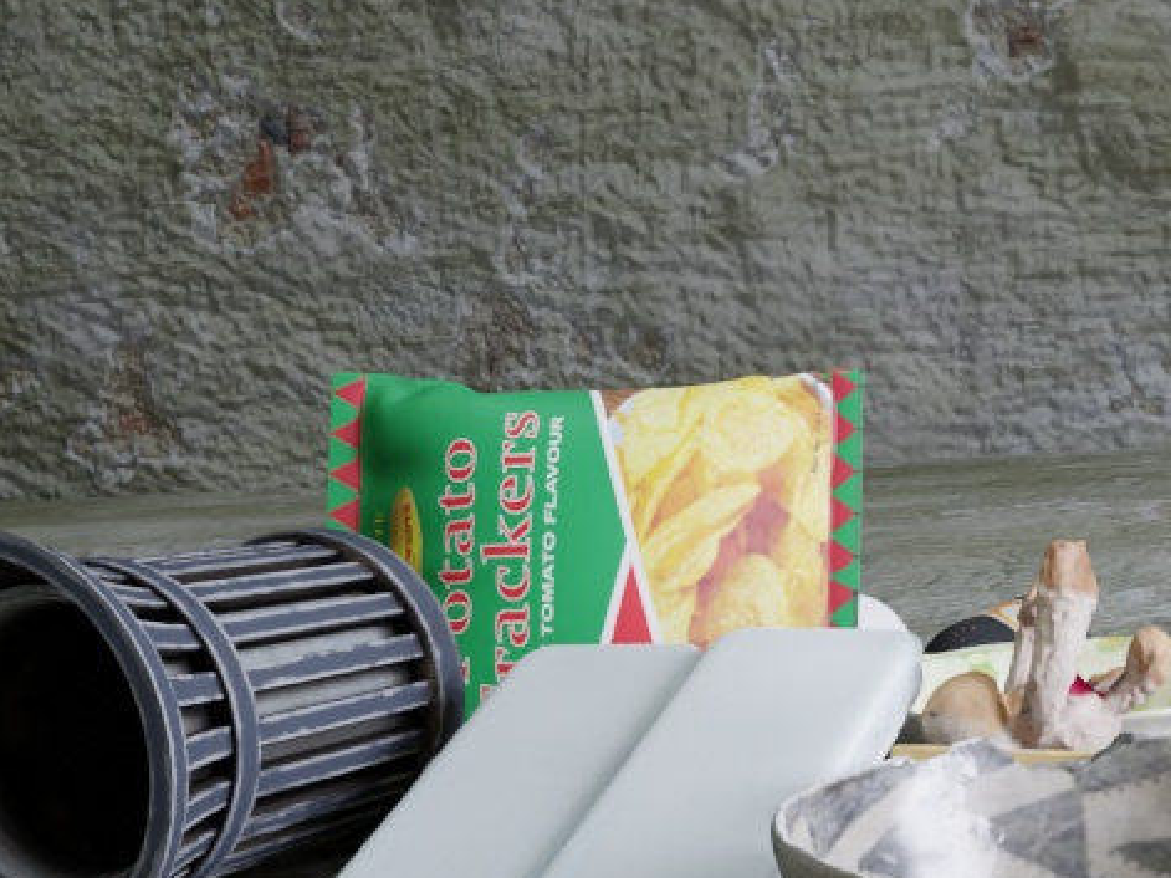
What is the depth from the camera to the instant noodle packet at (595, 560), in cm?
106.0
